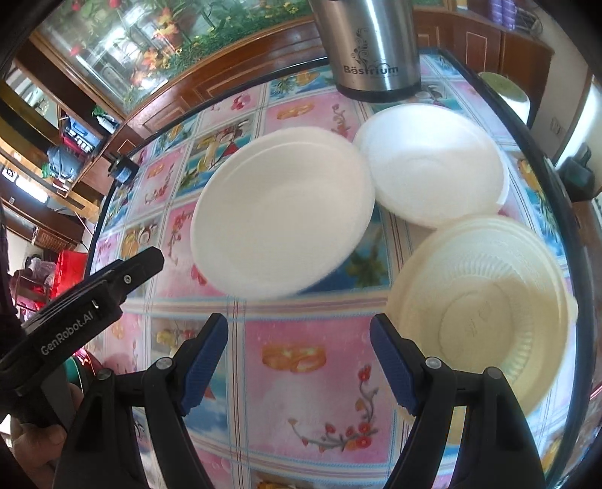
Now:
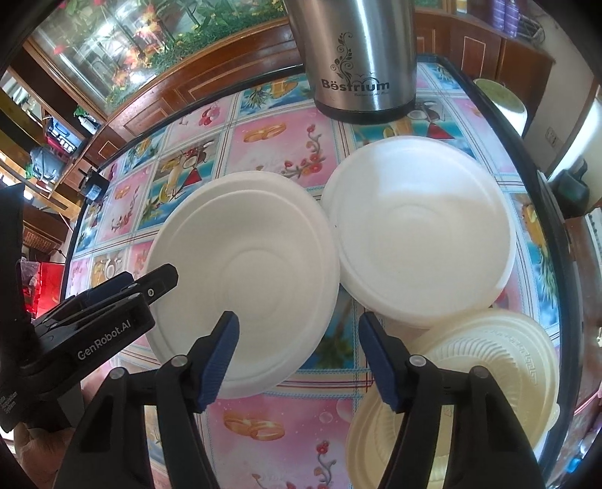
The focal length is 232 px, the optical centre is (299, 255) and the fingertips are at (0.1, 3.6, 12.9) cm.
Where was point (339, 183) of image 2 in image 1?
[363, 140]
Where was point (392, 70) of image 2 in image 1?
[399, 57]
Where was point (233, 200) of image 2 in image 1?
[274, 153]
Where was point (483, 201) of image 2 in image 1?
[480, 149]
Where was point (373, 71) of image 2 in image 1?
[384, 58]
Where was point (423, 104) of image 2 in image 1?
[428, 87]
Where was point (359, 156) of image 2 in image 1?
[377, 119]
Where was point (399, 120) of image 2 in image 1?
[408, 98]
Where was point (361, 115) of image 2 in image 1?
[376, 94]
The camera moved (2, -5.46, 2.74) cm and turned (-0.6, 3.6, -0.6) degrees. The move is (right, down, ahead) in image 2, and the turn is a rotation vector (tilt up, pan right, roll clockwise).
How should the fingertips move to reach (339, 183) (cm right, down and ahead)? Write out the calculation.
Match in image 1: (363, 140)
Lens distortion: too large to triangulate
Depth by eye ≈ 14.0 cm
Right of the camera ≈ 2.6 cm
Down from the camera ≈ -4.5 cm
From the fingertips = (right, down, depth) − fingertips = (2.6, -4.5, 14.0) − (0.1, 3.6, 12.9) = (2.5, -8.1, 1.1) cm
Would the fingertips close on that exact spot? no
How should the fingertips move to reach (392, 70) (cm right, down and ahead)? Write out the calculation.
Match in image 1: (399, 57)
Lens distortion: too large to triangulate
Depth by eye ≈ 14.5 cm
Right of the camera ≈ 8.3 cm
Down from the camera ≈ -16.4 cm
From the fingertips = (right, down, depth) − fingertips = (8.3, -16.4, 14.5) − (0.1, 3.6, 12.9) = (8.2, -20.0, 1.6) cm
Would the fingertips close on that exact spot? no
